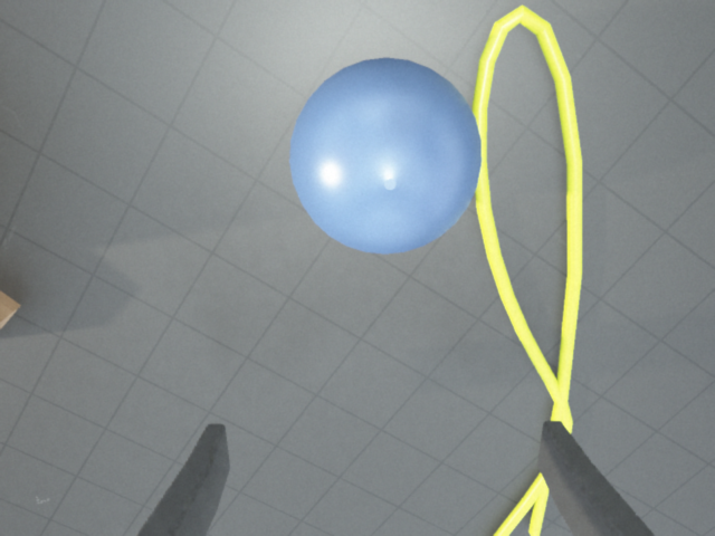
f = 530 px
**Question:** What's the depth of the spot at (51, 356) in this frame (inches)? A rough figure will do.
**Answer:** I'd say 7 inches.

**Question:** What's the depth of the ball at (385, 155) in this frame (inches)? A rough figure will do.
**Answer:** I'd say 4 inches.

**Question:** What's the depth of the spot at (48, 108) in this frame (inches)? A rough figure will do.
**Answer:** I'd say 5 inches.

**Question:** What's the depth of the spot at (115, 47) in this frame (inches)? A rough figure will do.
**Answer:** I'd say 5 inches.

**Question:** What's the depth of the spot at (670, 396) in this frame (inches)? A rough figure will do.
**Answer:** I'd say 7 inches.

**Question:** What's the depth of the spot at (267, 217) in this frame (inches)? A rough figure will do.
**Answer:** I'd say 6 inches.

